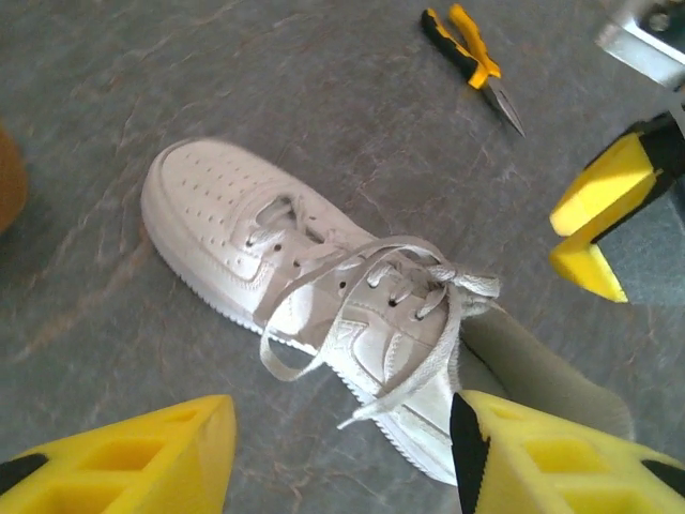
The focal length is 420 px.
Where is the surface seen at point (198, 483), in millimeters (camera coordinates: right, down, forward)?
(-25, 40, 75)

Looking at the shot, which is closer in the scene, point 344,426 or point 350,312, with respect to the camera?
point 350,312

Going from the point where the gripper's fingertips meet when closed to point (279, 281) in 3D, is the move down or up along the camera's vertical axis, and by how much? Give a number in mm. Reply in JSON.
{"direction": "up", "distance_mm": 23}

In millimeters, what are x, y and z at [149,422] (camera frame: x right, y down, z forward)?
(-35, 30, 77)

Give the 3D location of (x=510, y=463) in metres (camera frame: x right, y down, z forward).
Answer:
(0.025, 0.030, 0.061)

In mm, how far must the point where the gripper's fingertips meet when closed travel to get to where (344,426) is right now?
181

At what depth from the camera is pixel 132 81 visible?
0.992 ft

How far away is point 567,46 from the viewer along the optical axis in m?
0.502

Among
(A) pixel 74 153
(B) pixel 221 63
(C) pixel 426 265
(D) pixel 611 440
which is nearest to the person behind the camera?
(D) pixel 611 440

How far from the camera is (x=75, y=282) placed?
9.59 inches

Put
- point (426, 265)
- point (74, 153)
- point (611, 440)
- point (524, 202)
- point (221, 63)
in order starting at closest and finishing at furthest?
point (611, 440)
point (426, 265)
point (74, 153)
point (221, 63)
point (524, 202)

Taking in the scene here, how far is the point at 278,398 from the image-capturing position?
0.255 metres

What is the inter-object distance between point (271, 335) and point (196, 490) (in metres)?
0.156

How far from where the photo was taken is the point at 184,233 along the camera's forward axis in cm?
23.0

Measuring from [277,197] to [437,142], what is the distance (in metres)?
0.208

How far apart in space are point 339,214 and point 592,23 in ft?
1.717

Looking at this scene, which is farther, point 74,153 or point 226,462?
point 74,153

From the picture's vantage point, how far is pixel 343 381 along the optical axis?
0.270 m

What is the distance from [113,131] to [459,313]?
25.5cm

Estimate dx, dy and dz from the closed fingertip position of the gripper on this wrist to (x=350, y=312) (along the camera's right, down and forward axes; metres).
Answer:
(0.005, -0.009, 0.105)

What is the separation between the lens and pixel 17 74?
0.278 meters

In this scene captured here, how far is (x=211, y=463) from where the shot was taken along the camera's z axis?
81 millimetres

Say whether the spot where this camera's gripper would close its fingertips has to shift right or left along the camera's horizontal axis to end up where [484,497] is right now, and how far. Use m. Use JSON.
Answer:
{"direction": "right", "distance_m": 0.024}

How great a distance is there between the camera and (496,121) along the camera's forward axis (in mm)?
410

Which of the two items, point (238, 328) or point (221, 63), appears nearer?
point (238, 328)

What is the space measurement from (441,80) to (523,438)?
1.314ft

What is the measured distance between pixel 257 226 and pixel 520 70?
0.388 m
